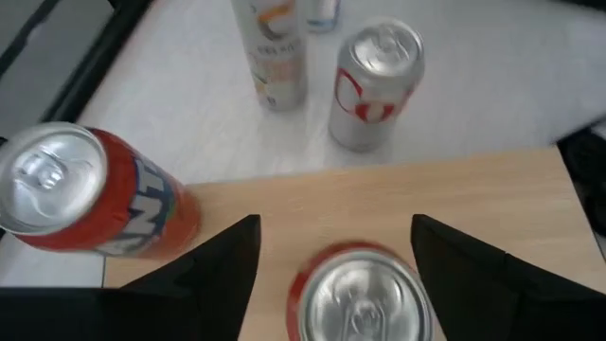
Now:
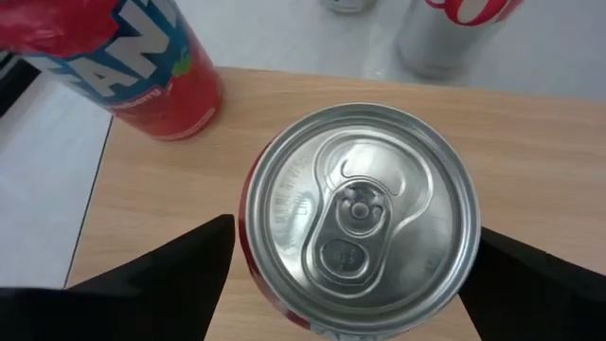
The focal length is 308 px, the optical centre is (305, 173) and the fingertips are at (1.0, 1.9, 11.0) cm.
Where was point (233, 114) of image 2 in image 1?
[211, 222]
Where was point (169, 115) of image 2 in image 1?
[166, 244]
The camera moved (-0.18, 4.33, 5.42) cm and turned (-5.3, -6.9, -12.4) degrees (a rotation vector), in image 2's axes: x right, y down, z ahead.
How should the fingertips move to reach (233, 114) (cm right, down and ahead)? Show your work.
Same point in image 1: (211, 222)
Lens distortion: small
With the camera's turn undone = (211, 222) rotated by (5.3, 6.9, 12.4) degrees = (246, 176)
Disparity in y = 176 − 114 = 62 px
Pixels from centre = 176 − 173 = 3 px
Depth = (focal length × move down − pixels from centre × move ahead) ÷ disparity = (308 × 4.33 − 3 × 5.42) ÷ 62 = (1333.64 − 16.26) ÷ 62 = 1317.38 ÷ 62 = 21.2 cm
Right of the camera = (x − centre x) × depth ÷ focal length = (233 − 305) × 21.2 ÷ 308 = -5.0 cm
Down from the camera = (y − centre y) × depth ÷ focal length = (114 − 173) × 21.2 ÷ 308 = -4.1 cm
Offset = (right, down, depth) − fingertips = (-5.0, -4.1, 21.2) − (1.0, 1.9, 11.0) = (-6.0, -6.0, 10.2) cm
Between the fingers? no
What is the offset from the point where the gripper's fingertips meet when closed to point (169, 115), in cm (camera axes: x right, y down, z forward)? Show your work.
Same point in image 1: (166, 244)
Lens distortion: small
With the camera's turn undone = (166, 244) rotated by (5.3, 6.9, 12.4) degrees = (202, 187)
Disparity in y = 187 − 115 = 72 px
Pixels from centre = 187 − 173 = 14 px
Depth = (focal length × move down − pixels from centre × move ahead) ÷ disparity = (308 × 4.33 − 14 × 5.42) ÷ 72 = (1333.64 − 75.88) ÷ 72 = 1257.76 ÷ 72 = 17.5 cm
Right of the camera = (x − centre x) × depth ÷ focal length = (169 − 305) × 17.5 ÷ 308 = -7.7 cm
Down from the camera = (y − centre y) × depth ÷ focal length = (115 − 173) × 17.5 ÷ 308 = -3.3 cm
Offset = (right, down, depth) − fingertips = (-7.7, -3.3, 17.5) − (1.0, 1.9, 11.0) = (-8.7, -5.2, 6.5) cm
Between the fingers? no
